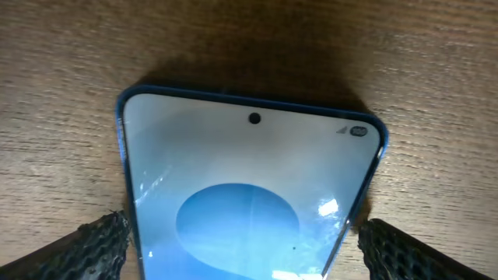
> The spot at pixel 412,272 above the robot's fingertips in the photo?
No.
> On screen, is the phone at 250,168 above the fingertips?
Yes.
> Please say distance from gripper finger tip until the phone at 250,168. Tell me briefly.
The separation between the fingertips and the phone at 250,168 measures 3.1 cm.
